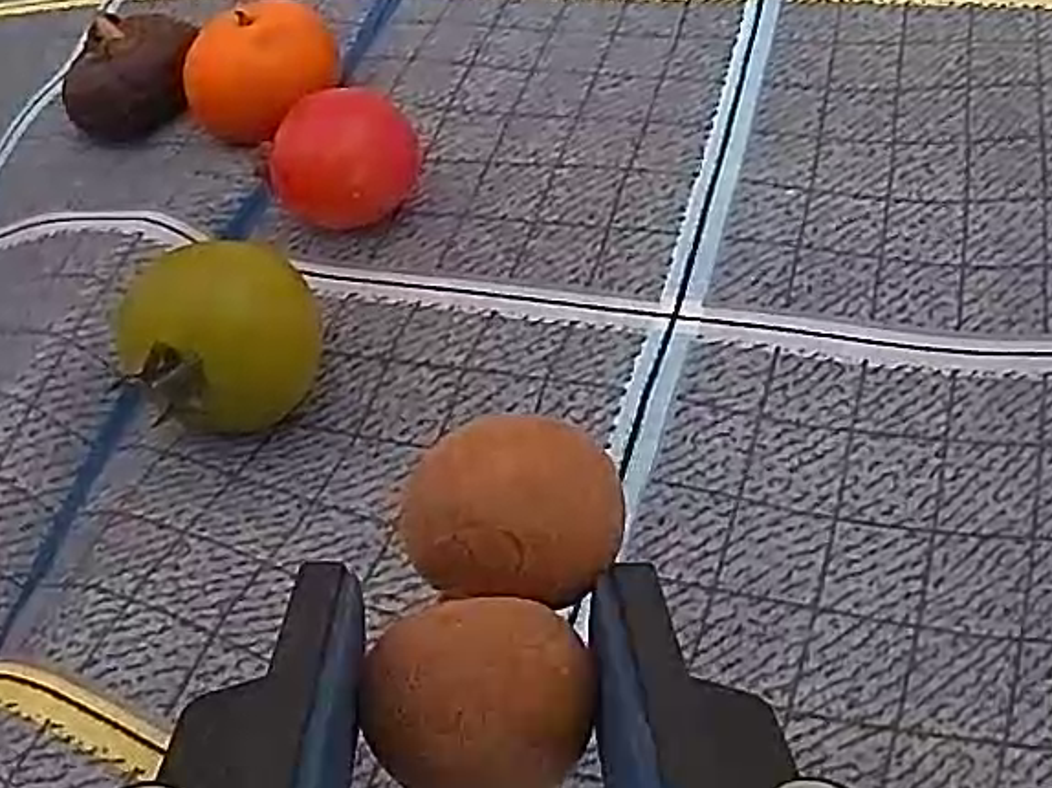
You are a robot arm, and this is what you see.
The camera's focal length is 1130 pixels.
If someone looks at this photo as it is, which side, right or left, should they search for the tangerine at (263, 70)? Answer in JSON.
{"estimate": "left"}
Is the red tomato-like fruit at (349, 158) neither left of the centre nor in the exact middle of the photo? Answer in JSON.
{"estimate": "no"}
If a cord tied at the lens exactly reached the tangerine at (263, 70), would it be too short for the brown round fruit at (477, 702)? Answer in JSON.
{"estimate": "no"}
If I push the dark fruit at (129, 70) from its left side, will it move toward the centre or away from the centre of the photo? Answer in JSON.
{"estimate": "toward the centre"}
